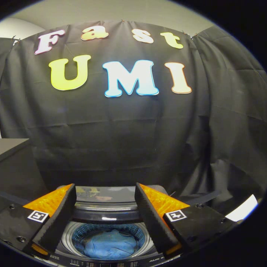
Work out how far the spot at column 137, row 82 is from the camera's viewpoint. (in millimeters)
It's roughly 745 millimeters from the lens.
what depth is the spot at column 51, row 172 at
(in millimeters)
I'd estimate 746 millimeters.
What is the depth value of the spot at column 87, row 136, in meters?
It's roughly 0.772 meters from the lens.
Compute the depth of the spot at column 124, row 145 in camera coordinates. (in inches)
That's 32.2 inches.
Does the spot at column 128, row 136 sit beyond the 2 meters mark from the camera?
no
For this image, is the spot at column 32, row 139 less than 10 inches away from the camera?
no
